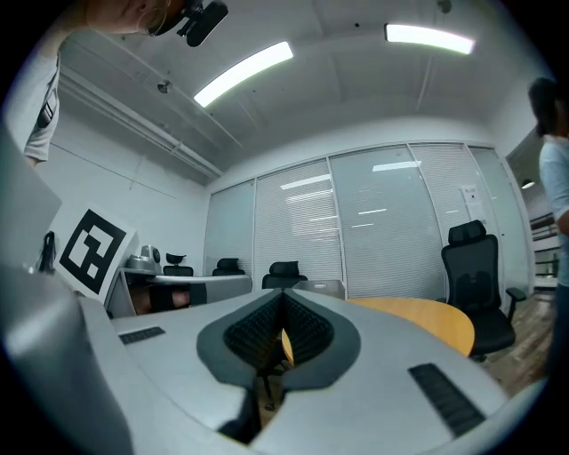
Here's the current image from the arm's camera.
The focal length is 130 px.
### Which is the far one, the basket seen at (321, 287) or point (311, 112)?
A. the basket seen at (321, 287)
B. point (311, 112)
B

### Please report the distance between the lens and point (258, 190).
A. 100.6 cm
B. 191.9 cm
B

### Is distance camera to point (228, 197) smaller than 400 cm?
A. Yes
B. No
A

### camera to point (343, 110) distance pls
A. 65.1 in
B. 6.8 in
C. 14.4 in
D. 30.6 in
A

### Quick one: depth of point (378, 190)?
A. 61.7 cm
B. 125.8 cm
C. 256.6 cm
B

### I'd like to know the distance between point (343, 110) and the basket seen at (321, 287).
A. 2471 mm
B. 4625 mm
A

